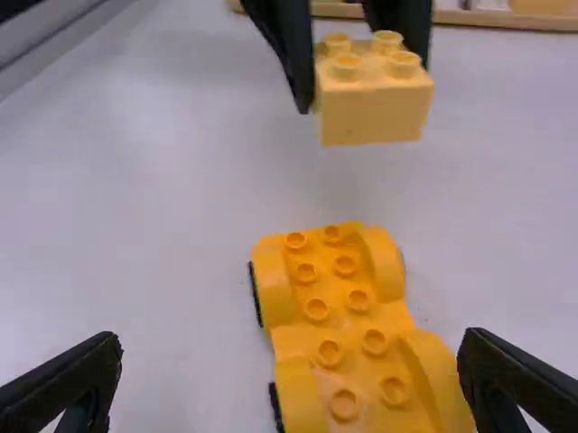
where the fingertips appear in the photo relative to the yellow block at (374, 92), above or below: below
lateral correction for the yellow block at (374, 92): right
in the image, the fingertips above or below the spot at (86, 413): above
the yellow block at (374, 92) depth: 4 in
